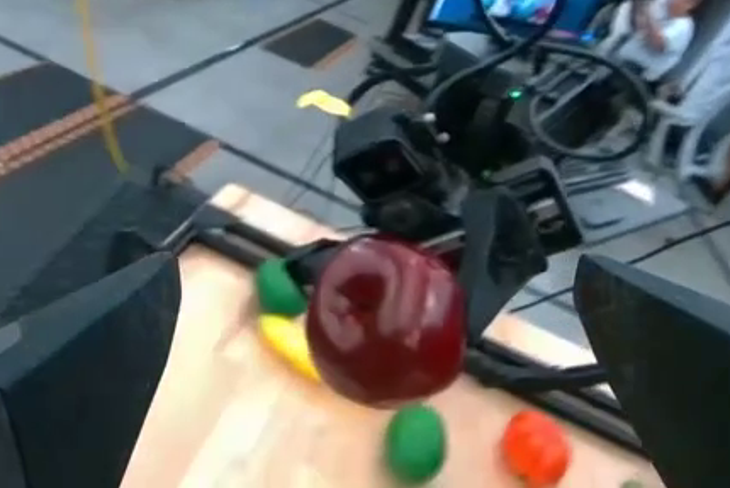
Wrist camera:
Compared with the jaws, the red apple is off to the right.
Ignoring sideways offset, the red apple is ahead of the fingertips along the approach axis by 10.6 centimetres.
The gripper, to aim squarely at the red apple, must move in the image down.
